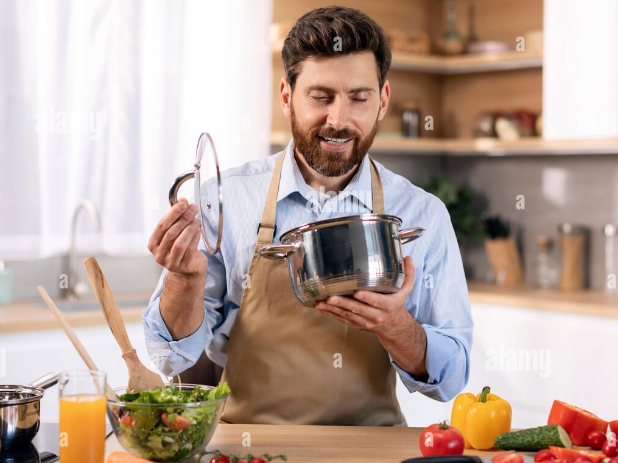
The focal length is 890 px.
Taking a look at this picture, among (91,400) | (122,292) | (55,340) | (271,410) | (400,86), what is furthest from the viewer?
(400,86)

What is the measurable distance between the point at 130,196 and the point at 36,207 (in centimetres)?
38

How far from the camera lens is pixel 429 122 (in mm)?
4607

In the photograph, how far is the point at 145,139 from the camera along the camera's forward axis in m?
3.68

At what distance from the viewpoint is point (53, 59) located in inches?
137

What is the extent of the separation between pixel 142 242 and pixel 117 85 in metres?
0.65

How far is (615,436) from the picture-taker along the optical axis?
1.54 metres

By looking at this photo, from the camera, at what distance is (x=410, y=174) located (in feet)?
15.2

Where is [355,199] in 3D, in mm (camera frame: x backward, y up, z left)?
(-2046, 74, -107)

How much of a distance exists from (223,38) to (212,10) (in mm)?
124

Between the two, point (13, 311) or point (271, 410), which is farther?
point (13, 311)

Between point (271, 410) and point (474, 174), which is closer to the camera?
point (271, 410)

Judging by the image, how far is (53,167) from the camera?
352cm

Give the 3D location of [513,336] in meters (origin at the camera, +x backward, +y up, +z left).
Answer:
(-3.73, -0.44, -0.86)

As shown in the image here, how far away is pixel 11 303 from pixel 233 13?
149cm

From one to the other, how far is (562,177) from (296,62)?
2.62 m

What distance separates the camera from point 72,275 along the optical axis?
11.8ft

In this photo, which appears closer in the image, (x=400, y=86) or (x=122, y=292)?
(x=122, y=292)

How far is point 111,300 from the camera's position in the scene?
5.43 feet

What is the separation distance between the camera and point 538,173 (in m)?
4.36

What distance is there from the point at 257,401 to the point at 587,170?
275 centimetres

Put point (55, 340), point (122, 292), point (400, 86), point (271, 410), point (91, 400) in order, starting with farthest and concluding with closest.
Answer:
point (400, 86)
point (122, 292)
point (55, 340)
point (271, 410)
point (91, 400)

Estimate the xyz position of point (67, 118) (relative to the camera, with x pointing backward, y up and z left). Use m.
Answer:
(-3.53, 0.44, 0.95)
